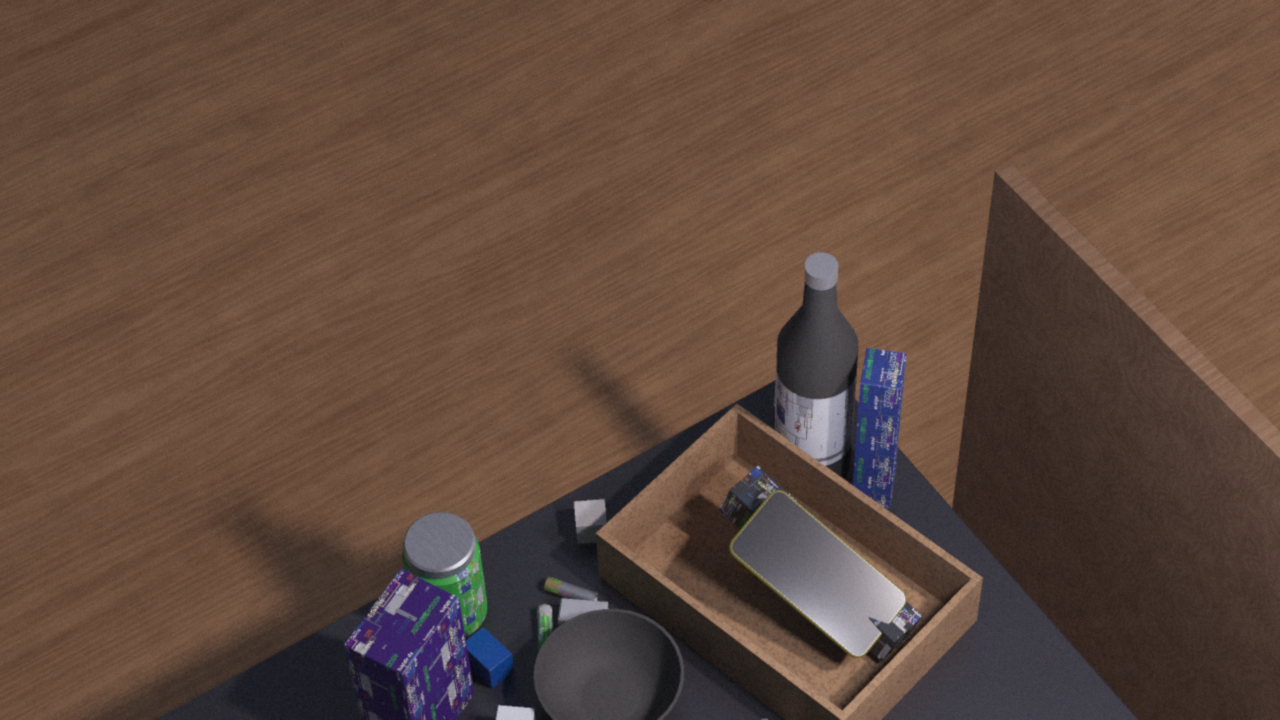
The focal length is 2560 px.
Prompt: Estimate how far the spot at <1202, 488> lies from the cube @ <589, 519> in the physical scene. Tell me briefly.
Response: Straight-line distance, the cube @ <589, 519> to the spot at <1202, 488>: 60cm.

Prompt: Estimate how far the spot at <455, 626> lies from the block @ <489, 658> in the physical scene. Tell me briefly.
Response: Straight-line distance, the block @ <489, 658> to the spot at <455, 626>: 11cm.

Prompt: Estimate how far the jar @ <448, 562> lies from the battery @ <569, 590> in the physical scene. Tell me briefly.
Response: Straight-line distance, the battery @ <569, 590> to the jar @ <448, 562>: 15cm.

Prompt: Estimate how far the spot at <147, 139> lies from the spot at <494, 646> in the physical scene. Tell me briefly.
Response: Straight-line distance, the spot at <494, 646> to the spot at <147, 139>: 192cm.

